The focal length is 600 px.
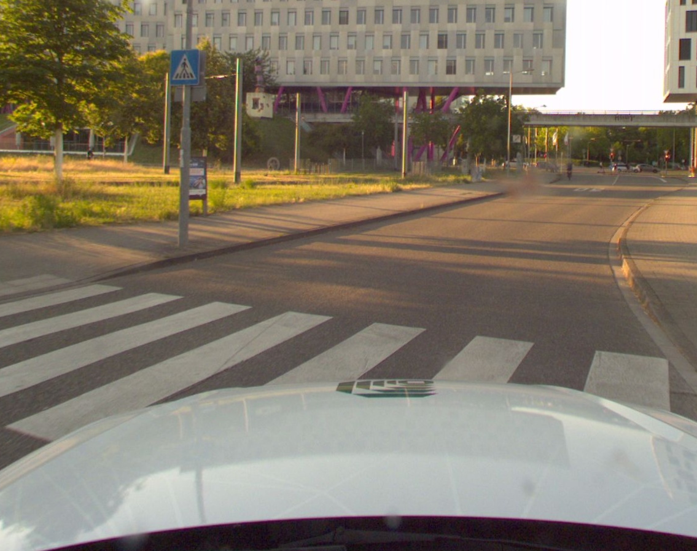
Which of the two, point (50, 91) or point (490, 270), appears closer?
point (490, 270)

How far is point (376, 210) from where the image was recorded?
1660cm

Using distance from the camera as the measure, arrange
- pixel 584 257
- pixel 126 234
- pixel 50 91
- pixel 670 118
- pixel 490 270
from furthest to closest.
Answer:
pixel 670 118 → pixel 50 91 → pixel 126 234 → pixel 584 257 → pixel 490 270

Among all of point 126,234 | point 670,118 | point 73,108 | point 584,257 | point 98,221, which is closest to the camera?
point 584,257

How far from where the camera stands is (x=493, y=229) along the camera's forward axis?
13.0 m

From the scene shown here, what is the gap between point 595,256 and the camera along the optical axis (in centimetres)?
920

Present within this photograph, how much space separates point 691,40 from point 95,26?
2957 inches

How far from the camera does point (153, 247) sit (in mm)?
9758

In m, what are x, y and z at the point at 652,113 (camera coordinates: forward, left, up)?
(61.99, -33.59, 17.39)

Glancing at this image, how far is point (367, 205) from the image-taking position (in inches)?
705

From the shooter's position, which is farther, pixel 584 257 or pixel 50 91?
pixel 50 91

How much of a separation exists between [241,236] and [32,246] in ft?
10.9

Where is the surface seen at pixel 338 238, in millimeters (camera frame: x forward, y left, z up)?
(11724, 185, 753)

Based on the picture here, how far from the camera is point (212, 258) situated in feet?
30.9

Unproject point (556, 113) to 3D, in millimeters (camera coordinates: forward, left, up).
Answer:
(66137, -24329, 18438)

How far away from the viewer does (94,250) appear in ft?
30.6

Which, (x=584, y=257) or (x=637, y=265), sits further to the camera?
(x=584, y=257)

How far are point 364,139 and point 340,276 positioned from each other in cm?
5910

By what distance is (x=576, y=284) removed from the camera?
7.18 meters

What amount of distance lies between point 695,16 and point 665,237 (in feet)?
246

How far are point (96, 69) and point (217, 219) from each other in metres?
7.21

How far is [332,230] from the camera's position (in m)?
12.9

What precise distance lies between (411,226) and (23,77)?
1157 centimetres
